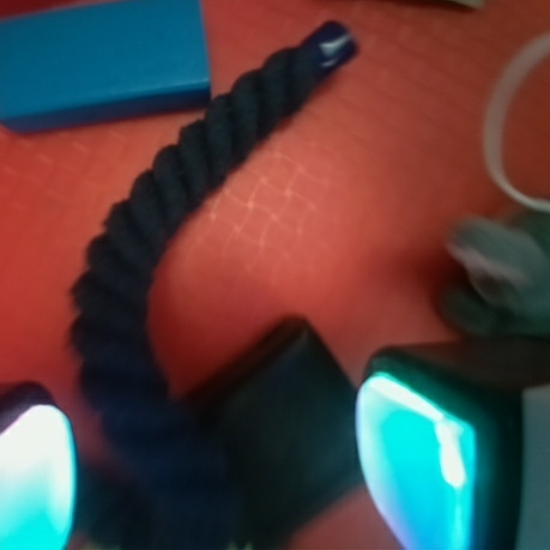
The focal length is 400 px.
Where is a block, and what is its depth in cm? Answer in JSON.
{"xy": [101, 60], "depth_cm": 10.4}
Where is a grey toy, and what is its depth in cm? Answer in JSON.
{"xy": [539, 280], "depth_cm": 8.1}
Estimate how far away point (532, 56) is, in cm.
11.4
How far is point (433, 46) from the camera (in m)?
0.114
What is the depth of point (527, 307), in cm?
8.5
